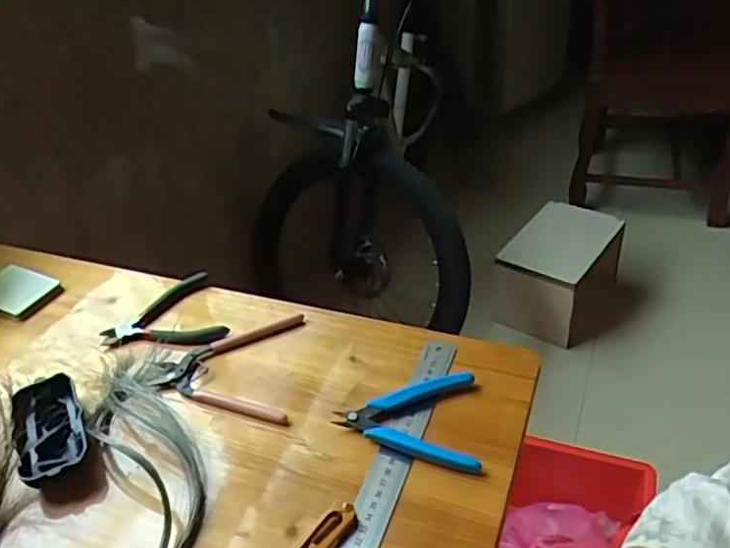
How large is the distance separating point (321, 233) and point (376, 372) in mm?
962

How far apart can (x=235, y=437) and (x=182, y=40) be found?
1230mm

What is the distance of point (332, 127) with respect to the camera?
142.5cm

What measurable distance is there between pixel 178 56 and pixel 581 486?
129.4 centimetres

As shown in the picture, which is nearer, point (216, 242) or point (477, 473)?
point (477, 473)

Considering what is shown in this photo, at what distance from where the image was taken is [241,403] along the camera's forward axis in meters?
0.554

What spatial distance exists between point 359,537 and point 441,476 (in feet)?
0.253

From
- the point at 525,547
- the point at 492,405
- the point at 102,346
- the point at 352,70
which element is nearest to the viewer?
the point at 492,405

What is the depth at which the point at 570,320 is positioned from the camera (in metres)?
1.500

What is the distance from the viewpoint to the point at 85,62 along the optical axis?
108.8 cm

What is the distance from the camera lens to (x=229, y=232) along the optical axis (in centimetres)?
150.8

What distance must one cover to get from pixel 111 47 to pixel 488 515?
1.059 metres

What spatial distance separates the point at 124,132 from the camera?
1.269m

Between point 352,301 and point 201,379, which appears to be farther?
point 352,301

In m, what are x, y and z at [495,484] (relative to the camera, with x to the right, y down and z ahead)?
(0.097, 0.156, 0.474)

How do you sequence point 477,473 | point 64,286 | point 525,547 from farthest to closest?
point 525,547 > point 64,286 > point 477,473

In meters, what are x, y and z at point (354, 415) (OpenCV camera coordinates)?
(-0.008, 0.116, 0.525)

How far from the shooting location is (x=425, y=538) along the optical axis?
44.5cm

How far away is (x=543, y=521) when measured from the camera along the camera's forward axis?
108.9 cm

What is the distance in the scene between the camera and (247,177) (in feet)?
4.913

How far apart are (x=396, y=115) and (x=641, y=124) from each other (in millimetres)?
818

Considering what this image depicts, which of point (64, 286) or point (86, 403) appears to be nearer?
point (86, 403)

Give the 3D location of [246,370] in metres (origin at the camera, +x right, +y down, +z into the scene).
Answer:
(-0.108, 0.088, 0.585)
